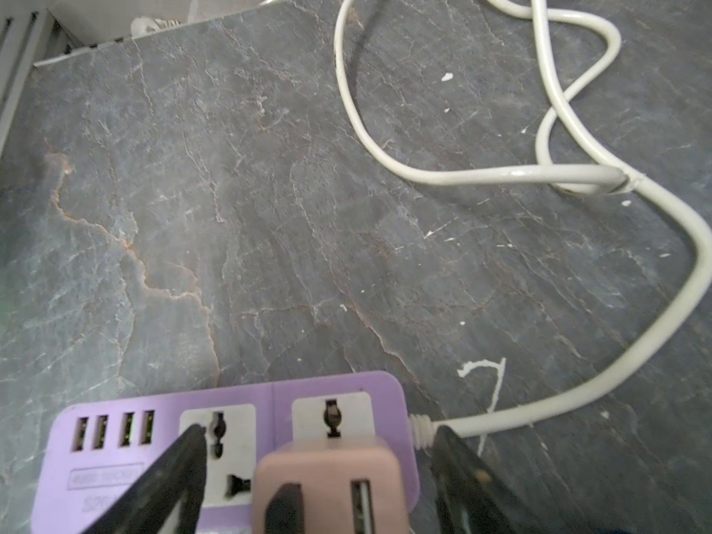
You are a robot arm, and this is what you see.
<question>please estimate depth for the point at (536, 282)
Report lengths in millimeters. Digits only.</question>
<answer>179</answer>
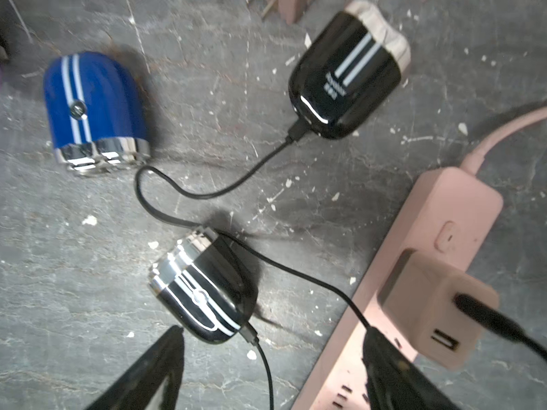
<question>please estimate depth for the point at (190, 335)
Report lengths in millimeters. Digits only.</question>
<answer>184</answer>
